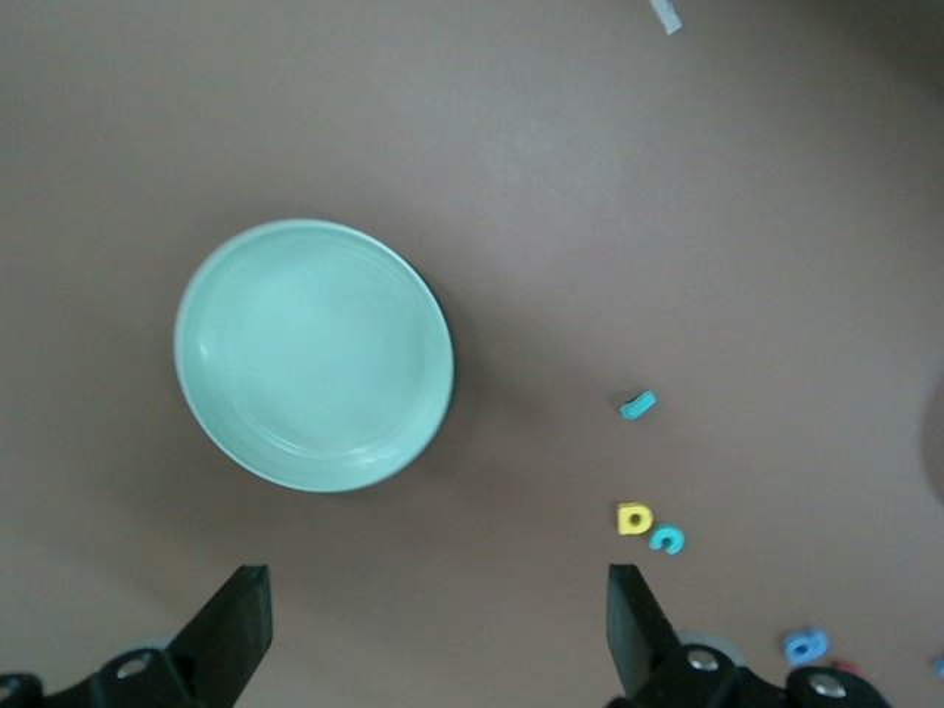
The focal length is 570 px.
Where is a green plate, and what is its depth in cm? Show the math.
Pixel: (313, 347)
Edges: (212, 254), (415, 457)
Apparent span = √((415 − 212)² + (457 − 254)²) = 287 px
Physical span ≈ 19.8 cm
Distance from the camera = focal length × physical span ÷ apparent span = 570 × 19.8 ÷ 287 = 39.3 cm
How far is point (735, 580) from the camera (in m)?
0.47
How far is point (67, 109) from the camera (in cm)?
38.9
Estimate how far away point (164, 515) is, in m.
0.46
